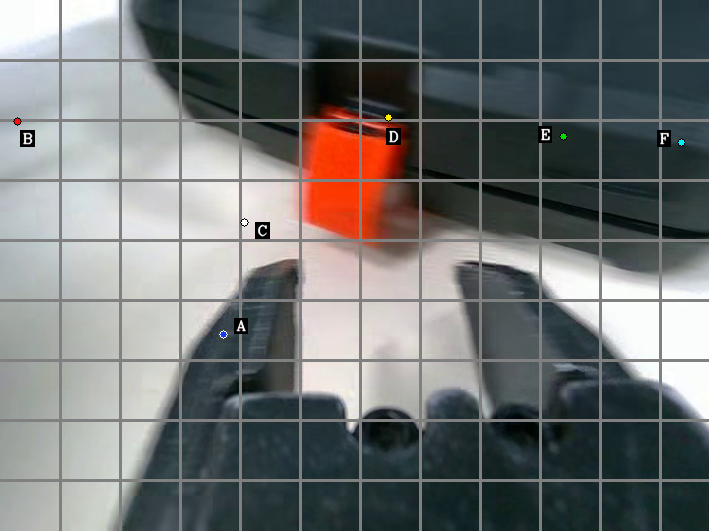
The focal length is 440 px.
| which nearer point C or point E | Point E. |
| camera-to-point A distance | 2.7 inches. |
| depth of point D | 5.2 inches. |
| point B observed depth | 8.3 inches. |
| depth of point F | 4.0 inches. |
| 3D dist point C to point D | 2.6 inches. |
